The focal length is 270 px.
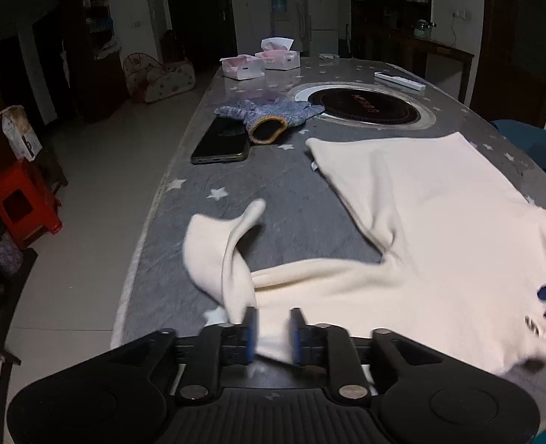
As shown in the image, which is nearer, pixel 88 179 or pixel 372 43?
pixel 88 179

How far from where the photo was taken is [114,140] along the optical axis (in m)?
2.241

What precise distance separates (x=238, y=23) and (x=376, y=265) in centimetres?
492.9

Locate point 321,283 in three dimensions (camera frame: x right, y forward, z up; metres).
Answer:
(0.032, 0.177, -0.040)

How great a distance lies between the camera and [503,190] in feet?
0.900

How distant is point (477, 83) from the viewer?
1728 mm

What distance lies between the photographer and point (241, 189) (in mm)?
299

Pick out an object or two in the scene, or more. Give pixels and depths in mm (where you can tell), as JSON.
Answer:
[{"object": "induction hob", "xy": [363, 106], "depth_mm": 500}, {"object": "grey star-patterned tablecloth", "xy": [161, 258], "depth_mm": 232}, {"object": "red stool", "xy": [23, 205]}, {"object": "black phone", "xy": [222, 140], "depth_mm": 375}, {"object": "blue knit glove", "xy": [272, 117], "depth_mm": 340}]

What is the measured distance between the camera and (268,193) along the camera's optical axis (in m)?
0.290

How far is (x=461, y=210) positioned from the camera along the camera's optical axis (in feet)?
0.815

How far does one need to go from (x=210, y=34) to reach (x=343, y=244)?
4.836 m

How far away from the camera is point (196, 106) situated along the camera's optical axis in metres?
2.597

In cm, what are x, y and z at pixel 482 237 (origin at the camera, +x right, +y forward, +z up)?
(21.2, 21.7, -1.0)

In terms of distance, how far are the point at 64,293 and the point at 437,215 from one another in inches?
57.13

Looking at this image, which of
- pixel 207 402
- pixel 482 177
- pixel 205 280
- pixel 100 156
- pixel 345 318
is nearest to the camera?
pixel 207 402

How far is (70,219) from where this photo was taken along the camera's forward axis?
1.427m

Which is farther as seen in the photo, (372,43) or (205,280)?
(372,43)

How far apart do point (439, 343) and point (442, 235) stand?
0.113 metres
